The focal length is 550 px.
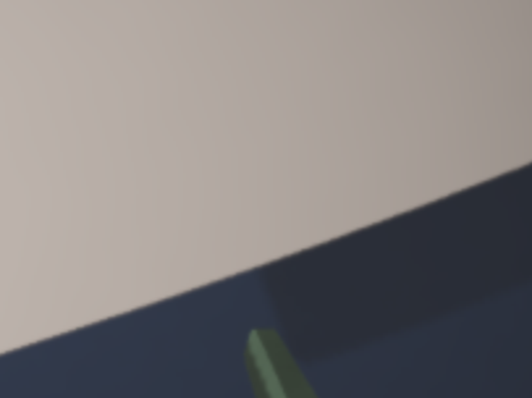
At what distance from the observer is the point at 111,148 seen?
327 mm

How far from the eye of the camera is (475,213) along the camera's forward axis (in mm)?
1149

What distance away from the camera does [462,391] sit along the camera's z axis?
1.297 m

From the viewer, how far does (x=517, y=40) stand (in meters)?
0.336

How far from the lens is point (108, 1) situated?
0.300m
